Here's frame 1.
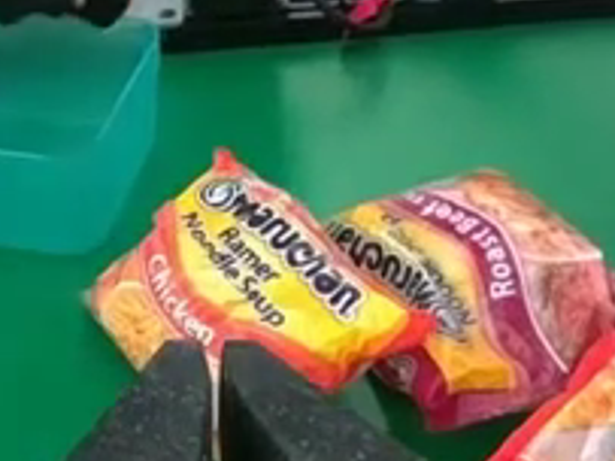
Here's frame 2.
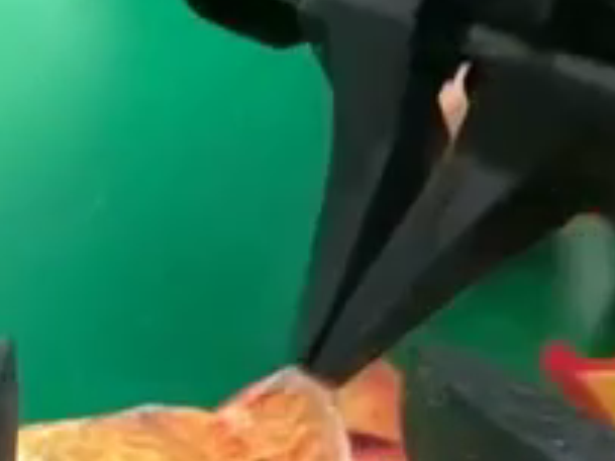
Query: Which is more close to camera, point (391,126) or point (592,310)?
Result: Point (391,126)
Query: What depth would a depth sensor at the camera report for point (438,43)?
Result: 0.22 m
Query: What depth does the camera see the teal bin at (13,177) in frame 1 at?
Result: 0.43 m
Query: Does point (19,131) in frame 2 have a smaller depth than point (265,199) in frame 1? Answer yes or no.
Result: Yes
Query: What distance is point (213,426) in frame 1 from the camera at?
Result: 0.09 m
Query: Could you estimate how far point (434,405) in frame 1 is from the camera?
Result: 0.36 m
